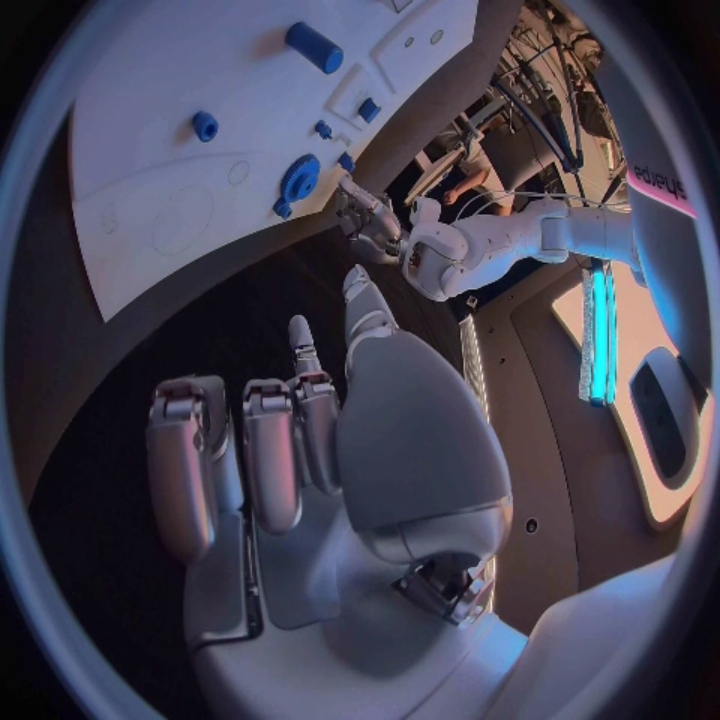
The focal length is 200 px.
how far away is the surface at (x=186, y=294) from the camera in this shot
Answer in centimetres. around 21.0 cm
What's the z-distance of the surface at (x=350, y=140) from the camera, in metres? around 0.212 m
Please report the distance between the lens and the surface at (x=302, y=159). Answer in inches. around 7.6 in
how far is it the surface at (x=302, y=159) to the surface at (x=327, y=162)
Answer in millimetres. around 71 mm
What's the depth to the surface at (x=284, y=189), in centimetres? around 20.9 cm
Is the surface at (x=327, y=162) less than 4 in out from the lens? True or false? false
